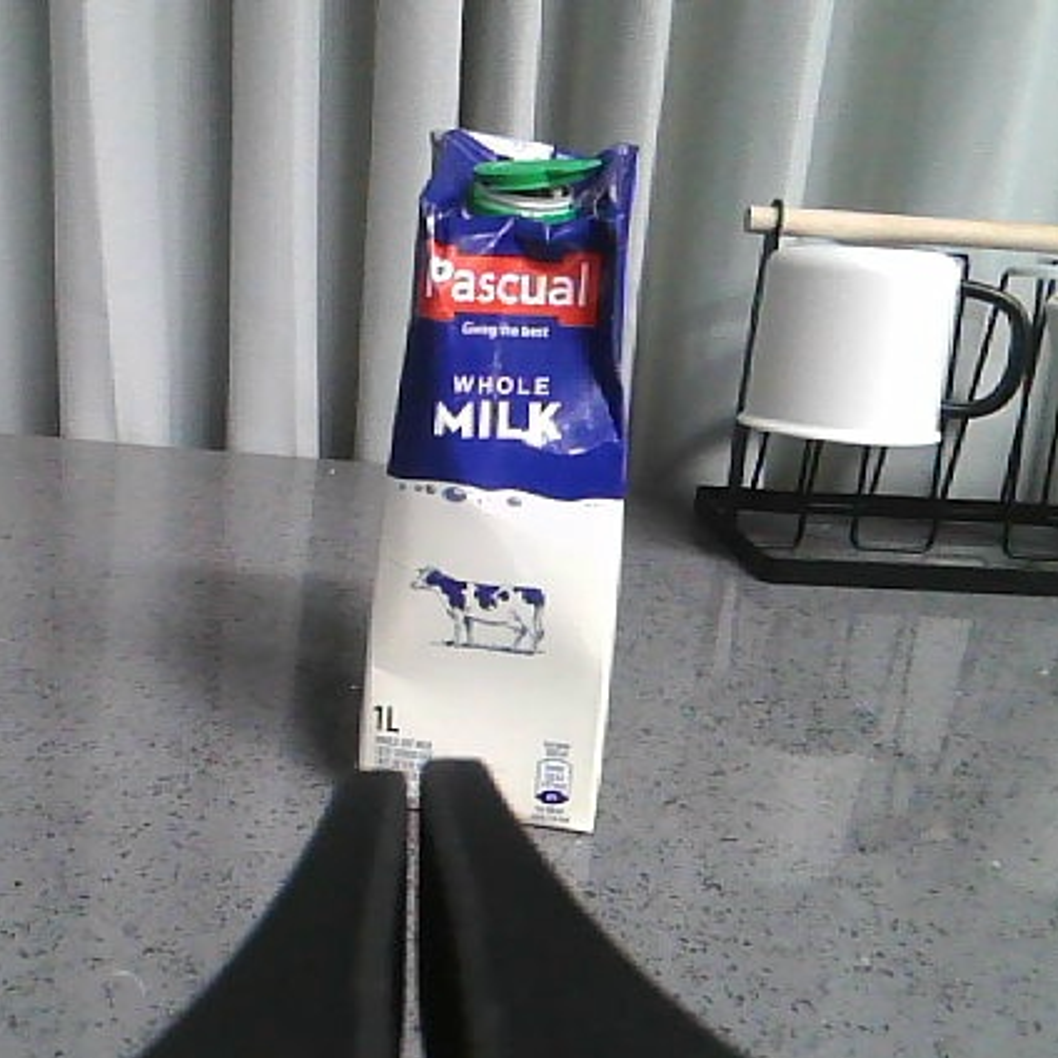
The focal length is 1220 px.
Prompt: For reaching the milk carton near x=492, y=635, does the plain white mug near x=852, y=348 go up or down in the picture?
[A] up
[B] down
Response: [B] down

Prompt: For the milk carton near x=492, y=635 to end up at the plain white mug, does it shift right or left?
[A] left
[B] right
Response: [B] right

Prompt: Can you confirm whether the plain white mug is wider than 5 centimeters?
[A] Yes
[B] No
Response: [A] Yes

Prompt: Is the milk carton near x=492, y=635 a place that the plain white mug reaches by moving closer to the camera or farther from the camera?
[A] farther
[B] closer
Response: [B] closer

